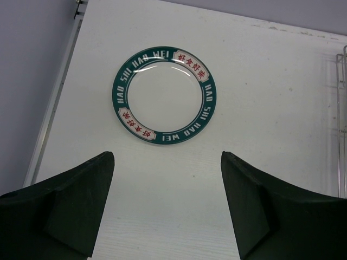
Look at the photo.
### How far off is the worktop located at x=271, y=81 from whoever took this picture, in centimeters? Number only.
44.5

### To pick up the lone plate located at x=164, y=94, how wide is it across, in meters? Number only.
0.197

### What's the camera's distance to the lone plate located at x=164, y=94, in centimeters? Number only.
41.5

